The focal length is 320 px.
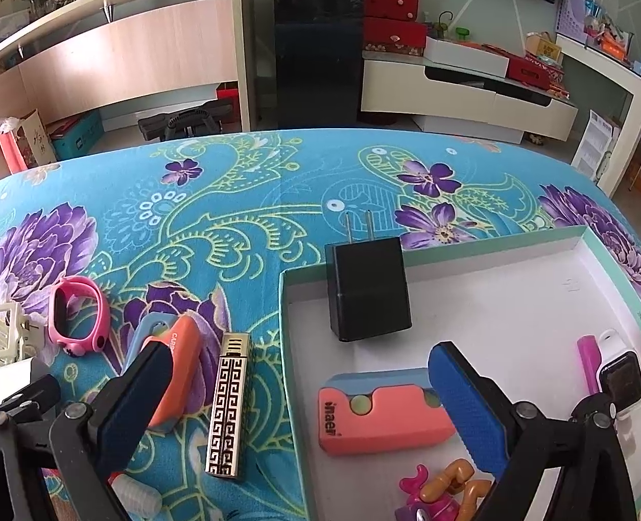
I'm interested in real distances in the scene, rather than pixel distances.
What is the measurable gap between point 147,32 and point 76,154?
26.44 inches

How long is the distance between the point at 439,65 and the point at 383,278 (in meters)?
1.328

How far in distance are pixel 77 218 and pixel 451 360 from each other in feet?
1.080

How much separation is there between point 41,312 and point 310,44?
1137 millimetres

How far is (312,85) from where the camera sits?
41.71 inches

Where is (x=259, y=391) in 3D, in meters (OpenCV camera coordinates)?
(-0.033, 0.072, 0.161)

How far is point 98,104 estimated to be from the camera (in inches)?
42.20

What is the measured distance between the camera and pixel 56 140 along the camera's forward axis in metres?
0.978

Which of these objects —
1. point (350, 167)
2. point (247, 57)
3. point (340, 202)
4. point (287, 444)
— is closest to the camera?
point (287, 444)

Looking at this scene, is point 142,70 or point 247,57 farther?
point 142,70

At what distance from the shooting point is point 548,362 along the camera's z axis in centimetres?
16.4

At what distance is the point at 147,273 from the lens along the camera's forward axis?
0.676 feet

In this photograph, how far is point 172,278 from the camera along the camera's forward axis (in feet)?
0.677

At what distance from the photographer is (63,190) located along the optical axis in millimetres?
273

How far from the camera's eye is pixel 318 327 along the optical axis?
0.608 ft

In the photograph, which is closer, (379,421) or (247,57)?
(379,421)

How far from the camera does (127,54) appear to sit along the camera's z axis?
0.937 m

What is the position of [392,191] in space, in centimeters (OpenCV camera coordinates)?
(6.6, -6.2, 27.6)

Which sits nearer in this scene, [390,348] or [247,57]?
[390,348]

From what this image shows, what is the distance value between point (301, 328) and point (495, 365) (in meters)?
0.126

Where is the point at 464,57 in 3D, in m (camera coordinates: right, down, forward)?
(0.649, -0.878, 1.054)

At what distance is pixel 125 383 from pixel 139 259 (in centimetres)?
16.7

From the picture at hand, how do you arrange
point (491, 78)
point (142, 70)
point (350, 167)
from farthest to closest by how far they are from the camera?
point (491, 78)
point (142, 70)
point (350, 167)
